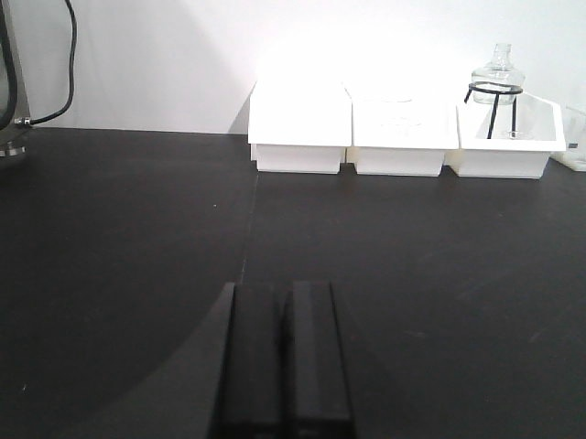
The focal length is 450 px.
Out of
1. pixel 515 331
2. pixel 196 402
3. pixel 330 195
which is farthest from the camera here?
pixel 330 195

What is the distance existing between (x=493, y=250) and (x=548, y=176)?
299mm

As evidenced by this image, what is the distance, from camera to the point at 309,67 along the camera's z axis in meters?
0.845

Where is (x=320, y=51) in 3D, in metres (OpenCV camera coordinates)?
(0.070, -0.273, 0.833)

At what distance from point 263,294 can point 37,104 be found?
3.019 ft

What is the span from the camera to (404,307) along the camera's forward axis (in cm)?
40.4

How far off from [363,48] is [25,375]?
728 millimetres

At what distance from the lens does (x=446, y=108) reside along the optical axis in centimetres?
68.7

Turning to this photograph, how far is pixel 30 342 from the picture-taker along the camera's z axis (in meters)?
0.351

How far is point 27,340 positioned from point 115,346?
70 millimetres

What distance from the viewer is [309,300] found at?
0.335ft

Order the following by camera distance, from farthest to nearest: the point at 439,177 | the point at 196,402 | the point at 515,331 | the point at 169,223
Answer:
the point at 439,177 > the point at 169,223 > the point at 515,331 > the point at 196,402

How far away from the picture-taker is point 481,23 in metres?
0.813

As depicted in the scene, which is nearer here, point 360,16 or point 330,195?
point 330,195

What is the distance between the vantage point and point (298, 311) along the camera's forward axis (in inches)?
3.86

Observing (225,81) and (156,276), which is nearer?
(156,276)

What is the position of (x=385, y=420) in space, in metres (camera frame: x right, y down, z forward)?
(0.016, 0.034, 0.069)

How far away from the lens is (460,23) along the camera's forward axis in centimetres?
81.3

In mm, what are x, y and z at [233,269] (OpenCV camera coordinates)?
(-48, 70, 452)

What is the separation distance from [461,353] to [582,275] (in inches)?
7.89

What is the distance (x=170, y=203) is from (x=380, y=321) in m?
0.323

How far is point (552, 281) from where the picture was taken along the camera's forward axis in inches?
17.72
